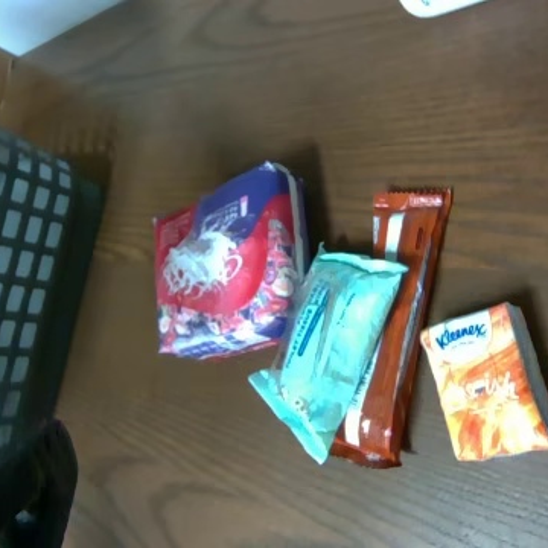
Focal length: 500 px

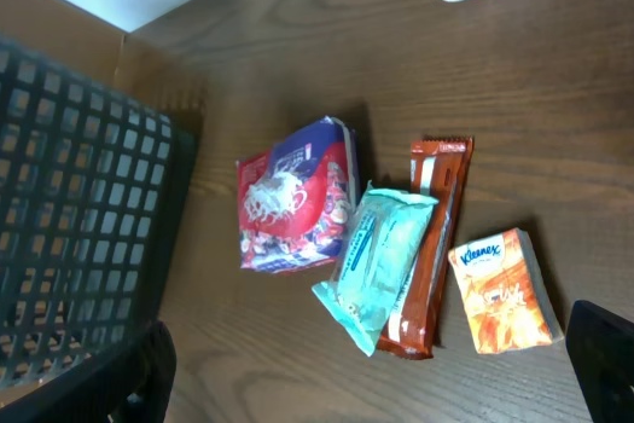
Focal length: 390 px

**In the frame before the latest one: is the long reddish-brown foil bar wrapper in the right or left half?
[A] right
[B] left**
[A] right

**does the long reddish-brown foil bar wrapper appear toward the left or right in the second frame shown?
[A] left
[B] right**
[B] right

